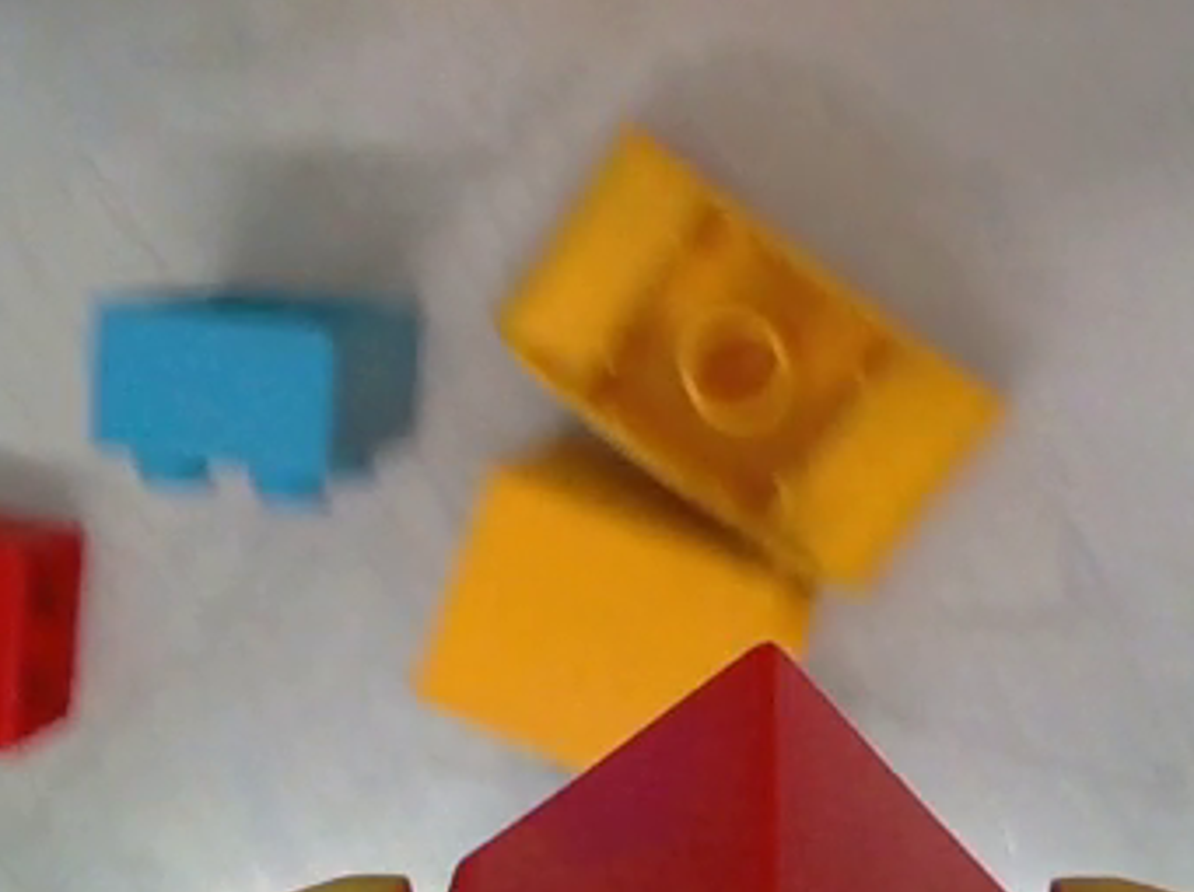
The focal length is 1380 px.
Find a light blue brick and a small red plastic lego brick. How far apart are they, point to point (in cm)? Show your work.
Light blue brick: at (253, 386), depth ≈ 16.6 cm
Small red plastic lego brick: at (726, 876), depth ≈ 7.7 cm
Gap across the image ≈ 6.4 cm
Depth gap = 16.6 - 7.7 = 8.9 cm
Straight-line distance = √(gap across the image² + depth gap²) = √(6.4² + 8.9²) = 11.0 cm
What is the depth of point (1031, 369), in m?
0.183
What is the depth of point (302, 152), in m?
0.193
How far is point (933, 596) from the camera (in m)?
0.190
